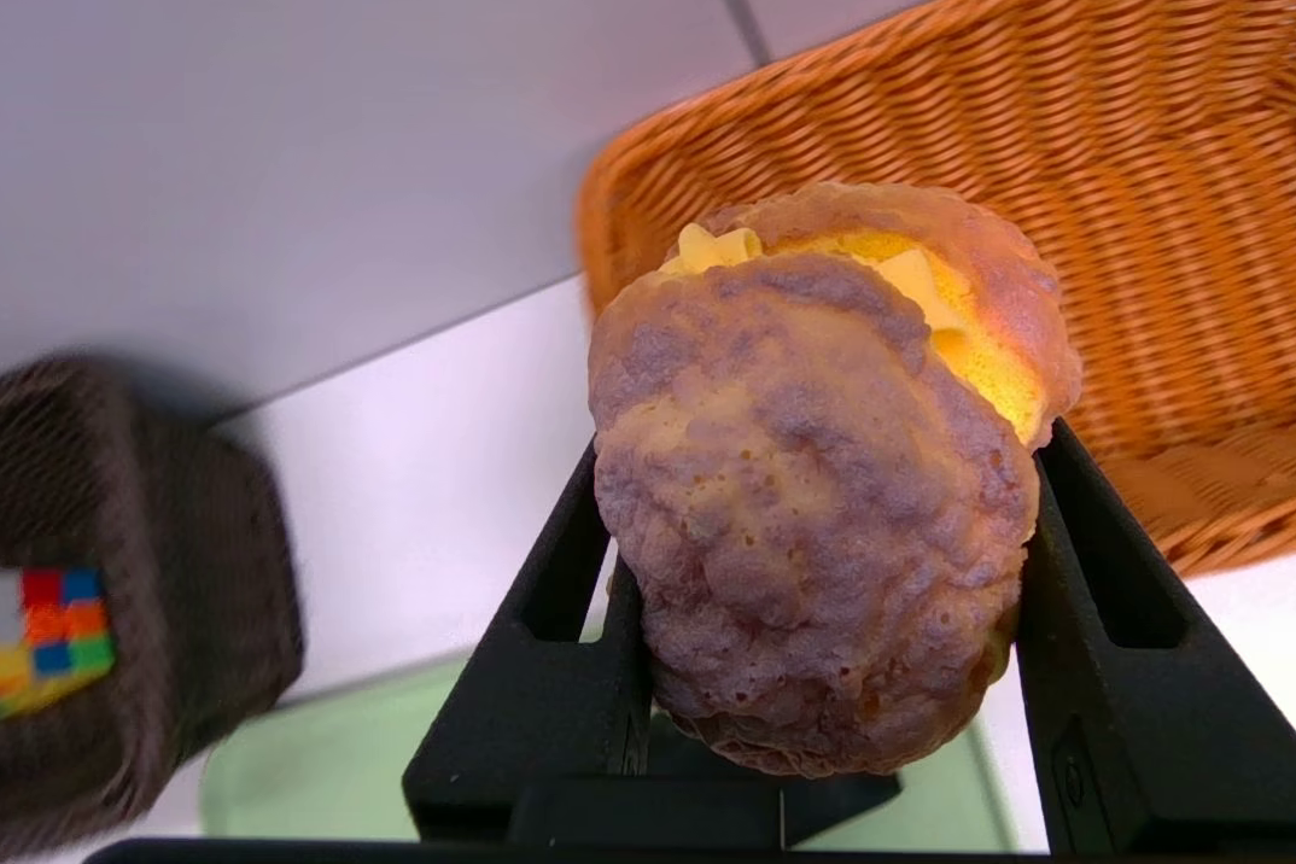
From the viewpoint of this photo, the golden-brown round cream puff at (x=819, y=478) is 8.2 centimeters away.
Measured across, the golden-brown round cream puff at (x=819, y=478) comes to 5.1 centimeters.
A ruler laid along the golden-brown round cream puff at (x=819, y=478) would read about 7.8 centimeters.
